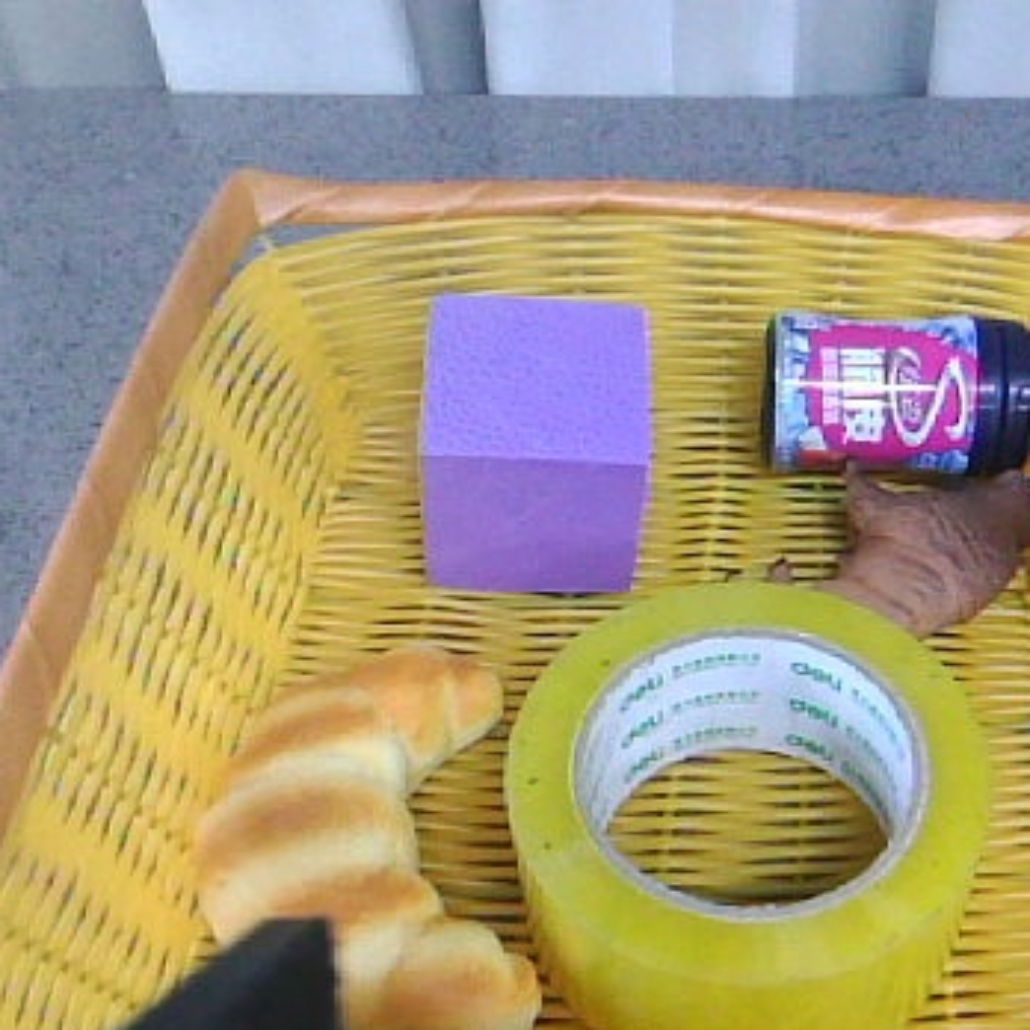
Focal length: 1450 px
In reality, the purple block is 6 centimeters wide.
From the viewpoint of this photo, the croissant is 33 centimeters away.
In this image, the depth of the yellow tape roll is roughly 39 centimeters.
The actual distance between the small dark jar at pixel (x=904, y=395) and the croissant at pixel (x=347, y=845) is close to 21 centimeters.
